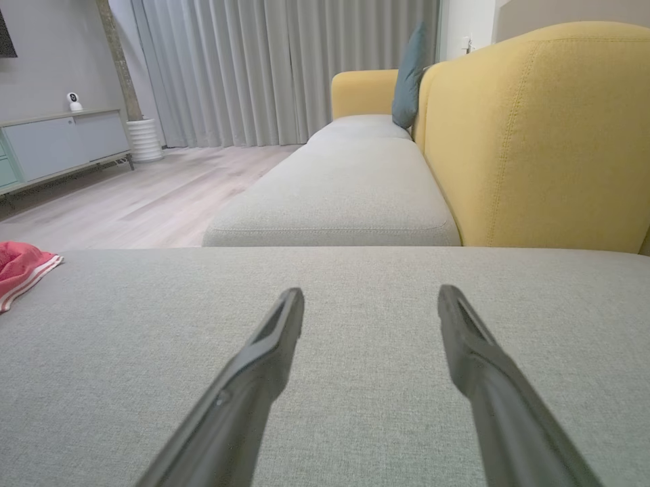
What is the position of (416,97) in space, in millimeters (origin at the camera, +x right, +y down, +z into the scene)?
(467, -749, 1713)

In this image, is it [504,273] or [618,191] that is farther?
[618,191]

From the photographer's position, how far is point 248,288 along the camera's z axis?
15.94 inches

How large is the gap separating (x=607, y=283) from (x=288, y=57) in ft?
12.555

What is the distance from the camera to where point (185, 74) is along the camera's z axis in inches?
150.23

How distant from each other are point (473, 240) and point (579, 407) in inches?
18.17

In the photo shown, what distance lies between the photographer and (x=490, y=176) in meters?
0.566

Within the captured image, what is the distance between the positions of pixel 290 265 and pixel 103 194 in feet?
8.164

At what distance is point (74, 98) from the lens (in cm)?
289.1

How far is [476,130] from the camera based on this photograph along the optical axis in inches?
24.76

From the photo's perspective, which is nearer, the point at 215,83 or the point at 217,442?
the point at 217,442

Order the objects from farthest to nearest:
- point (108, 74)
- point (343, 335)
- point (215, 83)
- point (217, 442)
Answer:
point (215, 83) → point (108, 74) → point (343, 335) → point (217, 442)

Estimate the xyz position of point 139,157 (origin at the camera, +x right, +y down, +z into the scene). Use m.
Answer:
(-1.708, -0.794, 3.359)

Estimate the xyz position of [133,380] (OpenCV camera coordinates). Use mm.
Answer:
(-162, 116, 290)

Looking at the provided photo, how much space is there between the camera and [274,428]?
0.234 m

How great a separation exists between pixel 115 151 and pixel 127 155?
21.9cm

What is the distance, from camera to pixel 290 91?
3.709 meters

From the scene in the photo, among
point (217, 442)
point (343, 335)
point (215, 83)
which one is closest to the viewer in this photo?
point (217, 442)

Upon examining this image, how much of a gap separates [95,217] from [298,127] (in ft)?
7.821

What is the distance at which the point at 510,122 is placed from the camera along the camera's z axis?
0.516 m

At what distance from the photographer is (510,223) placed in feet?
1.852

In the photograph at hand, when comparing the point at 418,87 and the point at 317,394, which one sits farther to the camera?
the point at 418,87

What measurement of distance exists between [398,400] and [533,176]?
0.466 m
